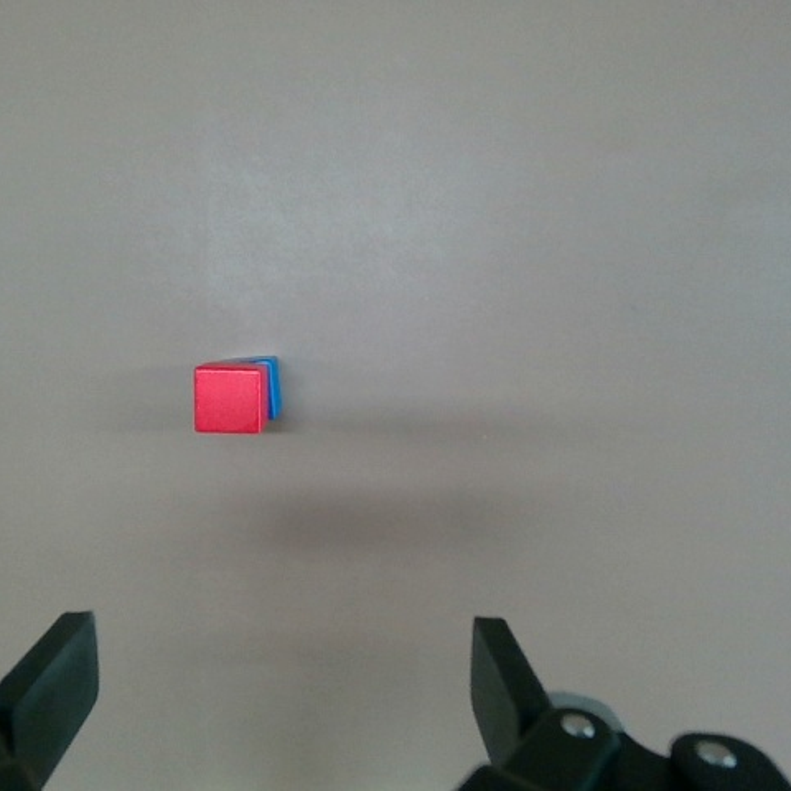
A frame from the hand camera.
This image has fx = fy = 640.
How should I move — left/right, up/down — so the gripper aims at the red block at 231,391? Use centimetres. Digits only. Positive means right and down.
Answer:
-6.0, -2.9
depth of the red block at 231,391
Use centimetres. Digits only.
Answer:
46.6
